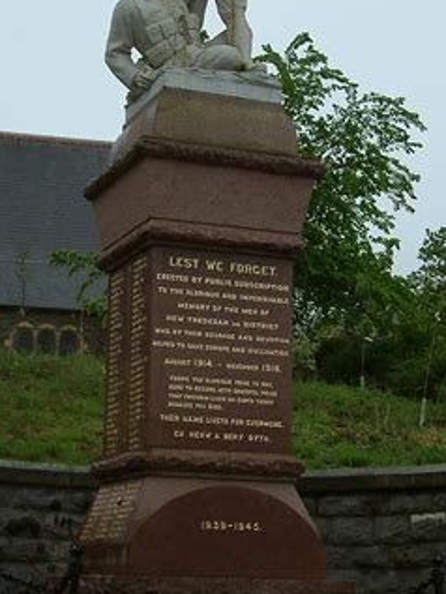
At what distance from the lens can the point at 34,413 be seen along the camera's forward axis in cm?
1758

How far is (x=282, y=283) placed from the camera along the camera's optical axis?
8.90 meters

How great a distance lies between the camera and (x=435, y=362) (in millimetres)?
25334

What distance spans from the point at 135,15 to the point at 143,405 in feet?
10.5

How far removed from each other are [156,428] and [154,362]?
42 centimetres

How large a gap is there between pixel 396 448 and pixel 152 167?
964 cm

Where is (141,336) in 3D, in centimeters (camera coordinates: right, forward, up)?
(-55, 870, -26)

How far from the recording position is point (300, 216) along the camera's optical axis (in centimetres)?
909

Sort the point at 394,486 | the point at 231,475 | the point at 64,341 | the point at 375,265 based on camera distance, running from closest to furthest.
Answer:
the point at 231,475 → the point at 394,486 → the point at 375,265 → the point at 64,341

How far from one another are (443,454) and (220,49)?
356 inches

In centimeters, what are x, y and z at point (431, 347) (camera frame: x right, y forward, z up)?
(387, 2420, -93)

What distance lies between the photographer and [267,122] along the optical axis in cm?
926

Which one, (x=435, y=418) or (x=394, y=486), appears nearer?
(x=394, y=486)

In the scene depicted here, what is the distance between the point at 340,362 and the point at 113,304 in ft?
77.2

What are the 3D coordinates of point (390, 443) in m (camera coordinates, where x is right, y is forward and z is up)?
(2.31, 18.10, -2.01)

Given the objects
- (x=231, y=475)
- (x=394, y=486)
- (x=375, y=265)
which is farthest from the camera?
(x=375, y=265)

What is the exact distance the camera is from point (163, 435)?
8.44 meters

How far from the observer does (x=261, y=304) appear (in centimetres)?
881

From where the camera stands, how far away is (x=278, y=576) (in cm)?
839

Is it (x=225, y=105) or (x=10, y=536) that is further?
(x=10, y=536)

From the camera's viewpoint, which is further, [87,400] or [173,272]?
[87,400]

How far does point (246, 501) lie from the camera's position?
8.43 meters

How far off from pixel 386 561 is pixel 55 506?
9.55 ft
